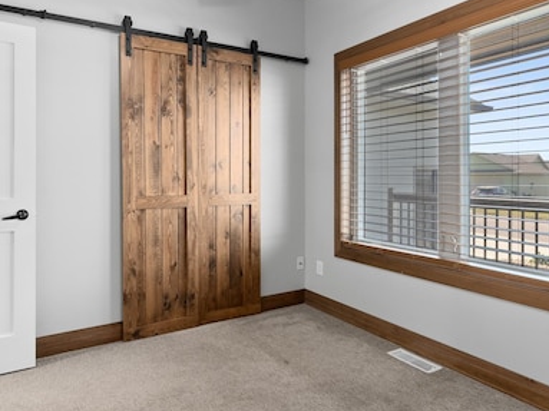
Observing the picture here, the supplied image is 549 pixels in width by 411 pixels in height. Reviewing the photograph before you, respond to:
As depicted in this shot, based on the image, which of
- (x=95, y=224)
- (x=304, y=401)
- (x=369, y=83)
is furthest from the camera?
(x=369, y=83)

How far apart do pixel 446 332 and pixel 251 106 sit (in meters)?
2.15

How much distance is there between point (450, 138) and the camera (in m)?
2.74

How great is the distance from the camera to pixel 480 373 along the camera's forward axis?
260 cm

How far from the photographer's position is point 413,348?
9.72 ft

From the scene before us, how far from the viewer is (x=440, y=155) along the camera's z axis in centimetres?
281

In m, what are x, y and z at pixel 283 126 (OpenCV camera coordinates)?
(0.06, -0.71, 3.73)

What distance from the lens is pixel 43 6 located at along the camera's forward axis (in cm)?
252

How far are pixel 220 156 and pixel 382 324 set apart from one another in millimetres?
1732

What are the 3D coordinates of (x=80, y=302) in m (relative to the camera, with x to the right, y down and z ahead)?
(-1.32, 0.66, 2.79)

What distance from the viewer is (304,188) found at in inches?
153

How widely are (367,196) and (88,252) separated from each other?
7.01 ft

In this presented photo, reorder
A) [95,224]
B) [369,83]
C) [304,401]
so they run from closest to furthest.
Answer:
[304,401], [95,224], [369,83]

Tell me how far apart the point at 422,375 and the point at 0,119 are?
9.50 feet

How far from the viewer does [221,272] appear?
3432mm

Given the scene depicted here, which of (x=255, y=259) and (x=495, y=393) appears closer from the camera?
(x=495, y=393)

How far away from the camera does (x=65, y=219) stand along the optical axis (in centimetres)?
269

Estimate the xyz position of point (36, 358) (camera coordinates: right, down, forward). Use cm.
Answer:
(-152, 97, 261)

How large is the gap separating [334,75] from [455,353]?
2.18 metres

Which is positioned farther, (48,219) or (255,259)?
(255,259)

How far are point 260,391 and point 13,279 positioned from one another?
157 centimetres

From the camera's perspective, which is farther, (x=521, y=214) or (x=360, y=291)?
(x=360, y=291)

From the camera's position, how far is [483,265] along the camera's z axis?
262 centimetres
